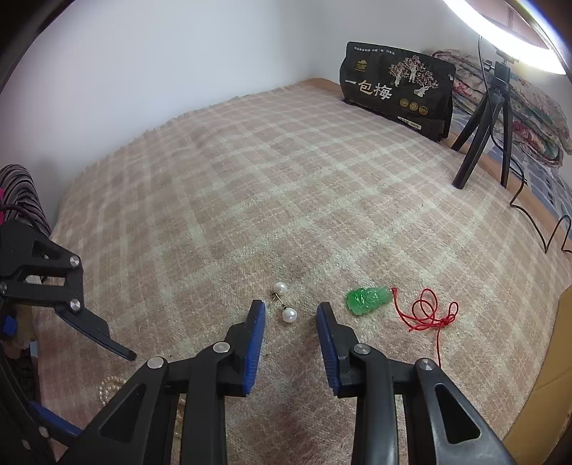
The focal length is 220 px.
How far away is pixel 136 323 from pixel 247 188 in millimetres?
154

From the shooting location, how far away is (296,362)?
0.362 ft

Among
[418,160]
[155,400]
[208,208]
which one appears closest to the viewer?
[155,400]

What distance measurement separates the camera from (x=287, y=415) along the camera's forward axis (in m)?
0.09

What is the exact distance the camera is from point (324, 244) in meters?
0.16

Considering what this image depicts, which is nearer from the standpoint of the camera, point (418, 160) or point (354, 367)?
point (354, 367)

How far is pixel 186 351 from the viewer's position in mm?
115

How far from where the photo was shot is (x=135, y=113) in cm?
33.0

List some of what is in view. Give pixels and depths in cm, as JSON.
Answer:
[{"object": "flat black printed bag", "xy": [397, 91], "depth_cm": 28.1}]

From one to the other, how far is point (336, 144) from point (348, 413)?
0.902 ft

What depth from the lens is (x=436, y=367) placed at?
0.201 feet

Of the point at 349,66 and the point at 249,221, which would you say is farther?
the point at 349,66

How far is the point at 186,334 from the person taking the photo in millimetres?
121

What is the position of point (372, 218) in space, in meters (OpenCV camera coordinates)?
(0.070, -0.025, 0.171)

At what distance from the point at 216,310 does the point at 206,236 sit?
0.218 ft

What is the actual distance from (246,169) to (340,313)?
17.5 cm

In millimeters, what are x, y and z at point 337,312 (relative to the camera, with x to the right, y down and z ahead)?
(30, 38, 127)

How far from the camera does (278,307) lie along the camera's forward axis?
5.17 inches
